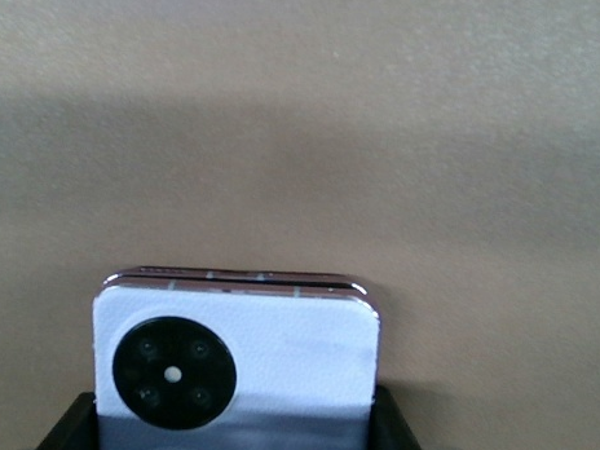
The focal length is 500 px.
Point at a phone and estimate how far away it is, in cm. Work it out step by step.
Position in the image: (234, 375)
Opposite edges: (97, 398), (371, 398)
Apparent size = 371 - 97 = 274 px
True size ≈ 6.9 cm
Distance from the camera = focal length * true size / apparent size = 500 * 6.9 / 274 = 12.6 cm
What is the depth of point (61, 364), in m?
0.144
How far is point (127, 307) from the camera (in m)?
0.121
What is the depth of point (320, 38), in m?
0.119
